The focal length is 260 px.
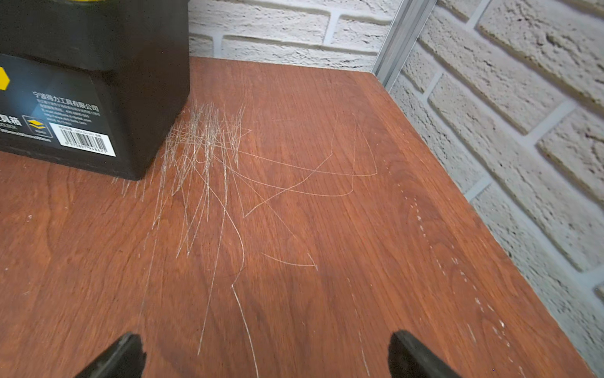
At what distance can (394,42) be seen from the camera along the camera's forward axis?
481 mm

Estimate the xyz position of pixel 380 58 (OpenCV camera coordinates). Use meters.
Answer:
(0.139, -0.222, 0.510)

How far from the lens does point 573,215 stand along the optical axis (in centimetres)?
27.6

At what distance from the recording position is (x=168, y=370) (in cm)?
15.0

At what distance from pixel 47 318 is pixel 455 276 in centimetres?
32.8

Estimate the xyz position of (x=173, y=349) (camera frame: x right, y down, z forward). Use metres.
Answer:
(-0.085, 0.099, 0.157)

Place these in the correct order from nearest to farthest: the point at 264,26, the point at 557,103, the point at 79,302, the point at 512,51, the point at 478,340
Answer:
the point at 79,302 < the point at 478,340 < the point at 557,103 < the point at 512,51 < the point at 264,26

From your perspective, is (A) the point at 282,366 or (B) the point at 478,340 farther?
(B) the point at 478,340

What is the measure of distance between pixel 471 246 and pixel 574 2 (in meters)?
0.22

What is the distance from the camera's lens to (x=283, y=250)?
226 millimetres

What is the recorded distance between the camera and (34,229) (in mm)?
175

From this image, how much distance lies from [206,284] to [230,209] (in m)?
0.07

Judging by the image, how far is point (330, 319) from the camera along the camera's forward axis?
0.653 ft

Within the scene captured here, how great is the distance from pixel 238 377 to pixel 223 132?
0.24 meters

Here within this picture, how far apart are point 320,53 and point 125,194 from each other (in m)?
0.41

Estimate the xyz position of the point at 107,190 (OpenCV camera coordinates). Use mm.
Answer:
(-177, 1, 214)

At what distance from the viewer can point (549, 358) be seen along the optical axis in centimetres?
23.3

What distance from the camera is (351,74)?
0.51 meters

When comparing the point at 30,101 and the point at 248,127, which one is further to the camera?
the point at 248,127

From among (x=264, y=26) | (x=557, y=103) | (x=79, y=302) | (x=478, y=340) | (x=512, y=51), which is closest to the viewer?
(x=79, y=302)

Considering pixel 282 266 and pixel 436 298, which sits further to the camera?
pixel 436 298

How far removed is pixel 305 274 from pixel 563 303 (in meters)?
0.25

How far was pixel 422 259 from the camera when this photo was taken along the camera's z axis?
26.3 centimetres
